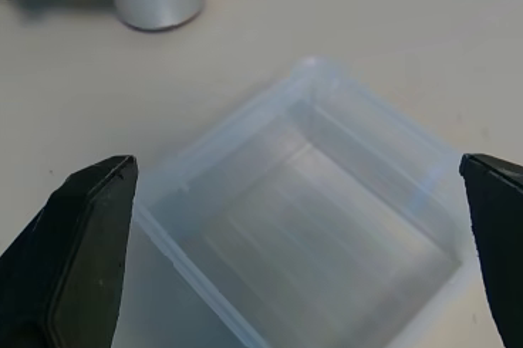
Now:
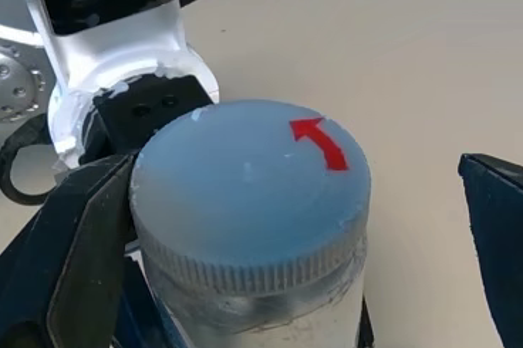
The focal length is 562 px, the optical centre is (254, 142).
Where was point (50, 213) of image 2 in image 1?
on the gripper
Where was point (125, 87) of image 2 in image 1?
moved
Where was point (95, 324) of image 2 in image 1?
on the gripper
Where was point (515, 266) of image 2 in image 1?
on the gripper
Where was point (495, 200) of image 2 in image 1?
on the gripper
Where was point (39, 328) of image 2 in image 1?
on the gripper
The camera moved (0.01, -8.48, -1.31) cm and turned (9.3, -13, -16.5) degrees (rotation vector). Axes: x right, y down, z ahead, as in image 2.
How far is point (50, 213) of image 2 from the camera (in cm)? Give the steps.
Match in image 1: it moves with the camera, so can't triangulate
Estimated depth ≈ 9.4 cm
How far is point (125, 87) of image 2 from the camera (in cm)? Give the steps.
Match in image 1: it moved, so can't triangulate
Estimated depth ≈ 19.3 cm
